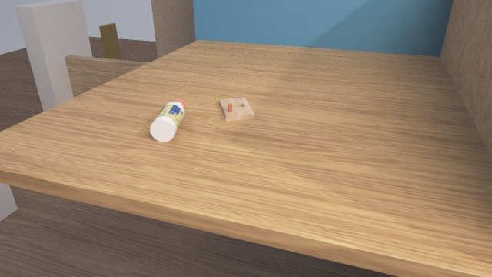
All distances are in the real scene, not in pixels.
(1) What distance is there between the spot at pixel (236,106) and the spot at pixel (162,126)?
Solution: 19.6 centimetres
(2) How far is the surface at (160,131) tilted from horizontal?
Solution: 90 degrees
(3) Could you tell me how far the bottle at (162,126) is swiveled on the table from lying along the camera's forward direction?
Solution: 4 degrees
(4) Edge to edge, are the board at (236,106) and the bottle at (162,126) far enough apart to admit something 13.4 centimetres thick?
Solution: No
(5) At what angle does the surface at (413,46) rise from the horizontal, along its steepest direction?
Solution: 90 degrees
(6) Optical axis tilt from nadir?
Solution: 63 degrees
